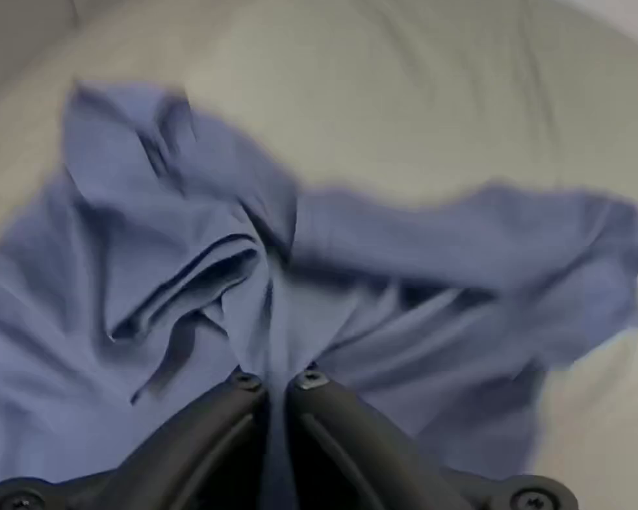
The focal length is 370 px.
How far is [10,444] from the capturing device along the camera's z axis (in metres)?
0.122

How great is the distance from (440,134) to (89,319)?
0.292 meters

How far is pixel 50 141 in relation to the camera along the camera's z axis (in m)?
0.238

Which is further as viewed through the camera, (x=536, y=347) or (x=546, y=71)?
(x=546, y=71)

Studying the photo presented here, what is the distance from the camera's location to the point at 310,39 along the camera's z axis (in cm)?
35.1

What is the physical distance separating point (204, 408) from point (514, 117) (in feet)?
1.256

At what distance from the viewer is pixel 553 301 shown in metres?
0.210

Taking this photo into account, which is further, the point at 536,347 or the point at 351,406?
the point at 536,347

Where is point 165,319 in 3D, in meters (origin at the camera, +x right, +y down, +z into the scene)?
(-0.073, 0.033, 0.167)

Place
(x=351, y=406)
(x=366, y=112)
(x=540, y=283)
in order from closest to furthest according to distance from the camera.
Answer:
(x=351, y=406) → (x=540, y=283) → (x=366, y=112)

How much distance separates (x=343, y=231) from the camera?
0.646 ft

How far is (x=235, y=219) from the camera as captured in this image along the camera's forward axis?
188 mm

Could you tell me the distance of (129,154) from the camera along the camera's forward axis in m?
0.191

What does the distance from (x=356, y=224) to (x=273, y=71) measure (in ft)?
0.649

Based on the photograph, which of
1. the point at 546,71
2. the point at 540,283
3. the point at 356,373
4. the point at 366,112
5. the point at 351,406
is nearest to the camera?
the point at 351,406

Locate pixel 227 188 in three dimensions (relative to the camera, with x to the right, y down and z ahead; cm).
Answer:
(-5.2, -3.7, 20.1)

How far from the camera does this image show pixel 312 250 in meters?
0.191

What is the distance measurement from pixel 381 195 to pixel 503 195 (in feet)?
0.285

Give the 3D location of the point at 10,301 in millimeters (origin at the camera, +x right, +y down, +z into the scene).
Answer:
(-164, 31, 151)

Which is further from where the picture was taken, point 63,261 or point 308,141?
point 308,141

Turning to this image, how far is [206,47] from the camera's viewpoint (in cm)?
32.4

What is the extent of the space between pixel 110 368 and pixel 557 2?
116.1 centimetres

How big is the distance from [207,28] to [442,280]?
0.360m
